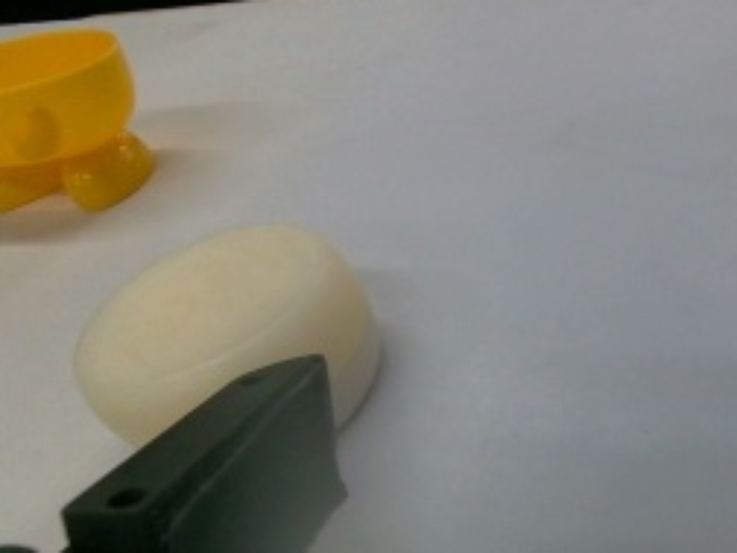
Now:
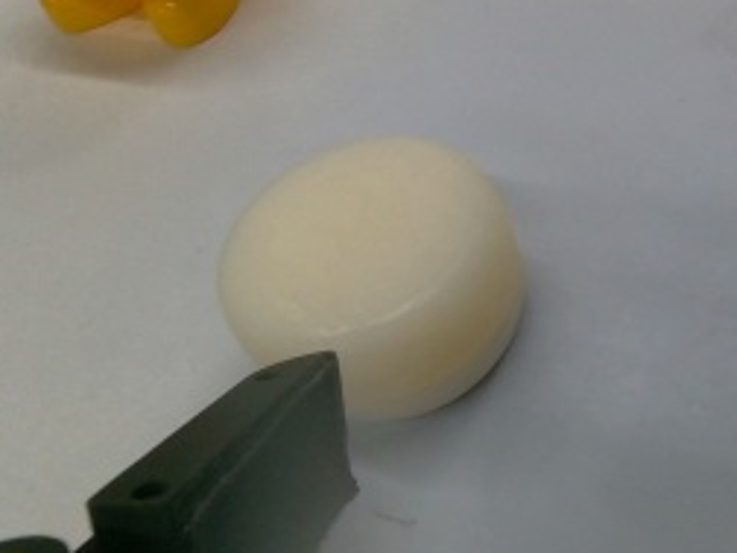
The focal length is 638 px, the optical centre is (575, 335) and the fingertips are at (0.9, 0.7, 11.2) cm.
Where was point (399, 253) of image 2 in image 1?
[242, 304]
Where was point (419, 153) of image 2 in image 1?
[272, 231]
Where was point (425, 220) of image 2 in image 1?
[269, 277]
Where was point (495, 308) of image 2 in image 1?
[335, 344]
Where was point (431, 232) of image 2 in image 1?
[273, 285]
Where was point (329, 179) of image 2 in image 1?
[188, 261]
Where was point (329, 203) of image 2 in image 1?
[185, 278]
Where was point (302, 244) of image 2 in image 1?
[156, 312]
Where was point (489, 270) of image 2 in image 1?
[324, 309]
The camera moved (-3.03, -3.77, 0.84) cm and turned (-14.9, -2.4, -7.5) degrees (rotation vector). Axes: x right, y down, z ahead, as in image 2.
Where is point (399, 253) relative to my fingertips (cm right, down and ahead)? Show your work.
In image 1: (242, 304)
Lens distortion: small
Without the rotation = (242, 304) rotated by (14.9, 2.4, 7.5) degrees = (276, 90)
Disparity in y = 90 - 253 = -163 px
Pixels from centre = 90 - 335 = -245 px
Depth = (focal length * move down - pixels from centre * move ahead) / disparity = (638 * (-3.77) - (-245) * 0.84) / (-163) = (-2405.26 - (-205.8)) / (-163) = -2199.46 / (-163) = 13.5 cm
Right of the camera = (x - centre x) * depth / focal length = (399 - 575) * 13.5 / 638 = -3.7 cm
Down from the camera = (y - centre y) * depth / focal length = (253 - 335) * 13.5 / 638 = -1.7 cm
Offset = (right, down, depth) - fingertips = (-3.7, -1.7, 13.5) - (0.9, 0.7, 11.2) = (-4.6, -2.4, 2.3) cm
If I closed now, would that point be between the fingertips? no
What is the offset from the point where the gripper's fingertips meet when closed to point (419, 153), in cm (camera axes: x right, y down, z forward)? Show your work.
In image 1: (272, 231)
Lens distortion: small
Without the rotation = (272, 231) rotated by (14.9, 2.4, 7.5) degrees = (307, 12)
Disparity in y = 12 - 153 = -141 px
Pixels from centre = 12 - 335 = -323 px
Depth = (focal length * move down - pixels from centre * move ahead) / disparity = (638 * (-3.77) - (-323) * 0.84) / (-141) = (-2405.26 - (-271.32)) / (-141) = -2133.94 / (-141) = 15.1 cm
Right of the camera = (x - centre x) * depth / focal length = (419 - 575) * 15.1 / 638 = -3.7 cm
Down from the camera = (y - centre y) * depth / focal length = (153 - 335) * 15.1 / 638 = -4.3 cm
Offset = (right, down, depth) - fingertips = (-3.7, -4.3, 15.1) - (0.9, 0.7, 11.2) = (-4.6, -5.0, 3.9) cm
If I closed now, would that point be between the fingertips? no
